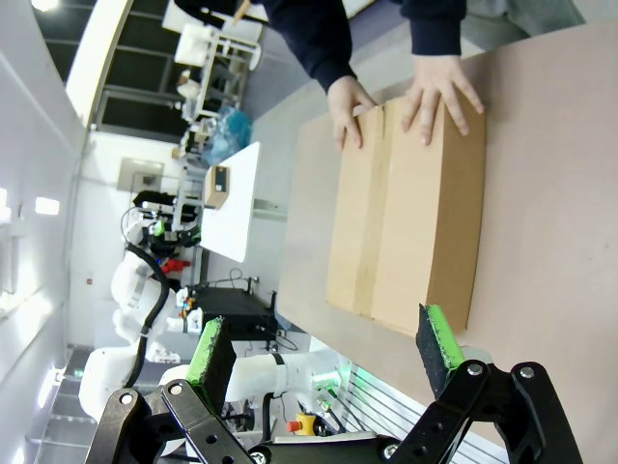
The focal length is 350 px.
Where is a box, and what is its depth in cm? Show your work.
Location: (404, 246)
Edges: (394, 329), (418, 128)
Apparent size = √((418 − 394)² + (329 − 128)²) = 202 px
True size ≈ 28.3 cm
Distance = focal length × true size / apparent size = 350 × 28.3 / 202 = 49.0 cm
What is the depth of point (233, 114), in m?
3.88
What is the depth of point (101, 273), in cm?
455.0
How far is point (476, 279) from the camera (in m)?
0.48
